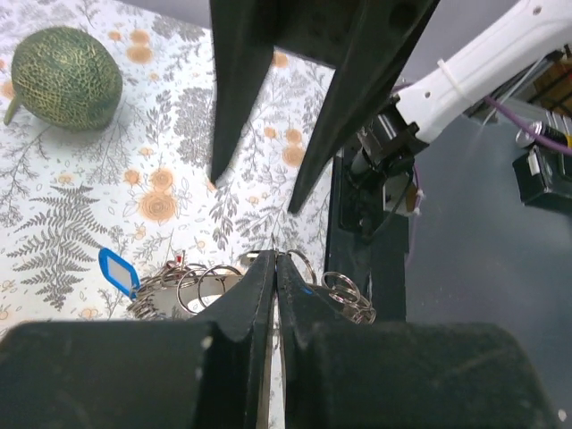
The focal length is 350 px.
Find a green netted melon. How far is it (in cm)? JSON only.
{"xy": [66, 76], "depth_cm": 38.7}
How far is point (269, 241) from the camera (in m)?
0.480
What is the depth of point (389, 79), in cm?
14.6
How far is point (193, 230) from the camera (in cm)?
46.0
